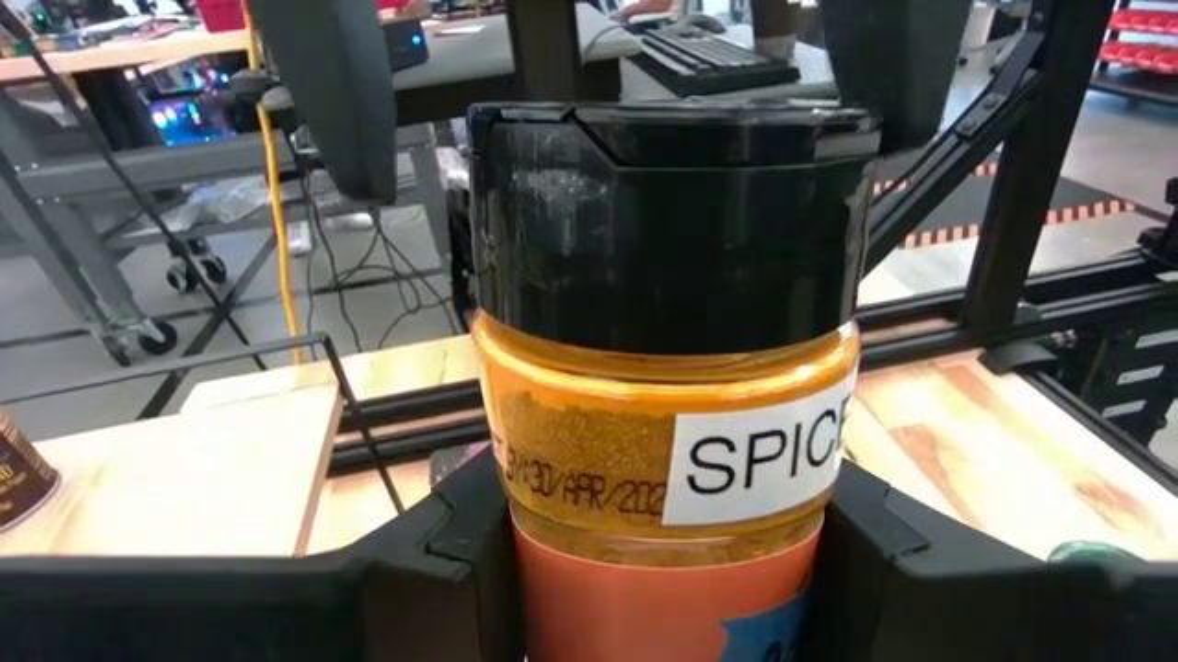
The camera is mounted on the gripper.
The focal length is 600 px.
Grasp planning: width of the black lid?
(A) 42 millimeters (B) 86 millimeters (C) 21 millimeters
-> C
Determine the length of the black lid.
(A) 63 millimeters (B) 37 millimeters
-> B
